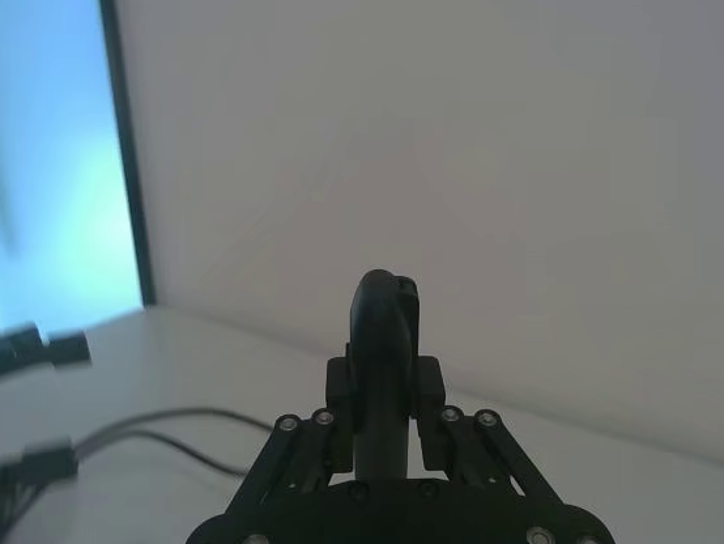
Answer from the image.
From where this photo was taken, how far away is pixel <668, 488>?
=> About 41 cm.
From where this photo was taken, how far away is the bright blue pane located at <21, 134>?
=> About 97 cm.
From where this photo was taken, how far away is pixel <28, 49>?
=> About 89 cm.
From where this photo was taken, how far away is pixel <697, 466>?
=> About 43 cm.
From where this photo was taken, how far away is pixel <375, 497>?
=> About 11 cm.
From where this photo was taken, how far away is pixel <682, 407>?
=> About 48 cm.
